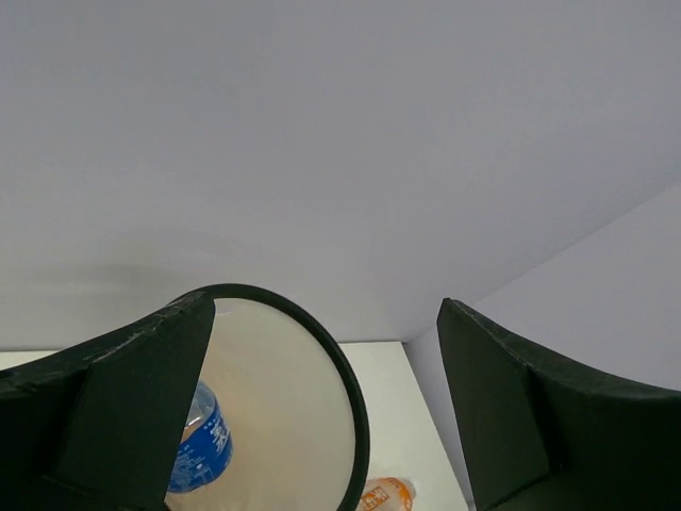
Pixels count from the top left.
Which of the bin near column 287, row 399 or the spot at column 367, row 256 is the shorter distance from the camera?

The bin near column 287, row 399.

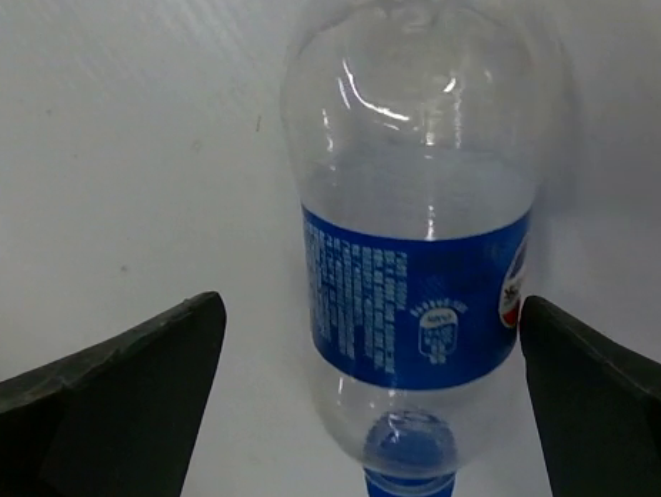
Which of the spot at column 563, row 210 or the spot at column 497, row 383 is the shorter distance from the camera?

The spot at column 563, row 210.

